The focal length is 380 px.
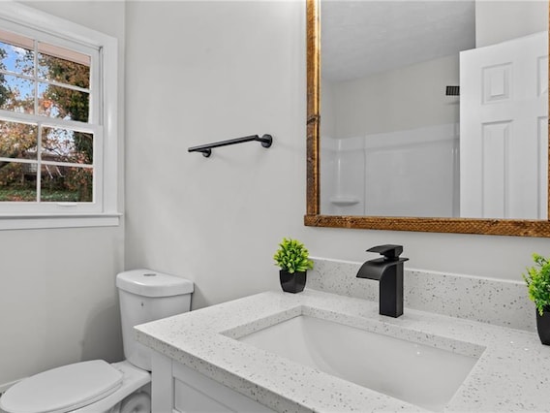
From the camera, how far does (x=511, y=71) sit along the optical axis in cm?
89

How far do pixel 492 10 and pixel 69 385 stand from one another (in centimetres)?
180

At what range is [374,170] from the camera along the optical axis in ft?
3.67

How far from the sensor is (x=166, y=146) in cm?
183

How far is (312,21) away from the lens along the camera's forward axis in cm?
123

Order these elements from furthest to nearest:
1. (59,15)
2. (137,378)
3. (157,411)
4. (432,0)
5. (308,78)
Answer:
(59,15)
(137,378)
(308,78)
(432,0)
(157,411)

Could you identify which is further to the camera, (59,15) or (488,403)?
(59,15)

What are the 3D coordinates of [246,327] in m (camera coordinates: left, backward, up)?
(0.07, -0.91, -0.29)

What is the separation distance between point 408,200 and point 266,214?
525 mm

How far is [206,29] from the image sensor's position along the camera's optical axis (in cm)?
162

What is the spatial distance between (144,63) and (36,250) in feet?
3.54

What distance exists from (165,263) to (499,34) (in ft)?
5.17

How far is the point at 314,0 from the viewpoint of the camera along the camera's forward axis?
123cm

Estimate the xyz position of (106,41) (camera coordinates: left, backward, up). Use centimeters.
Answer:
(92, -204, 90)

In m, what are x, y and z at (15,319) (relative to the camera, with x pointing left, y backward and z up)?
(1.19, -1.71, -0.52)

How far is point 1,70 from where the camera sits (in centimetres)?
176

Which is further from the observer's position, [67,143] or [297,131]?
[67,143]

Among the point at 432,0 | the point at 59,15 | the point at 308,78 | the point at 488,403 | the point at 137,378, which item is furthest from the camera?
the point at 59,15

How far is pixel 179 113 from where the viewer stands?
175cm

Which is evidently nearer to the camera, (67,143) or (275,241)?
(275,241)

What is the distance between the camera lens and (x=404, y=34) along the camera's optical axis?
1.08 m

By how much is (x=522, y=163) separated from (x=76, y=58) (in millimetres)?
2113

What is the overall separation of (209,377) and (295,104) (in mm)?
914
